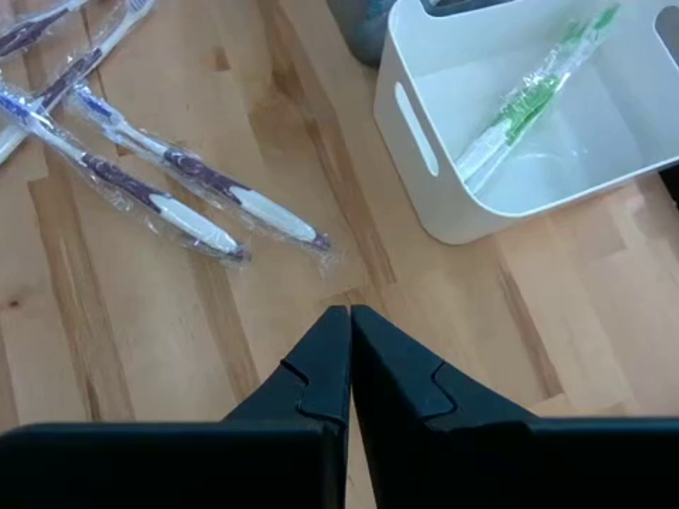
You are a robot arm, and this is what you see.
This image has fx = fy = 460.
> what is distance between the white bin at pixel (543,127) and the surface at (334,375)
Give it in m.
Roughly 0.317 m.
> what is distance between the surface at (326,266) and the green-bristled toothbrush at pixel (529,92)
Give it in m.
Roughly 0.180 m.
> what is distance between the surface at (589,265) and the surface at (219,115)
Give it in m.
Roughly 0.268 m.
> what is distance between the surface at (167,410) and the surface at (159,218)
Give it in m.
Roughly 0.114 m.
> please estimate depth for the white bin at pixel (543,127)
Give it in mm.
Roughly 332 mm.
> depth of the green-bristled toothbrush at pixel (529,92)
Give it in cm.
Roughly 31.2 cm.
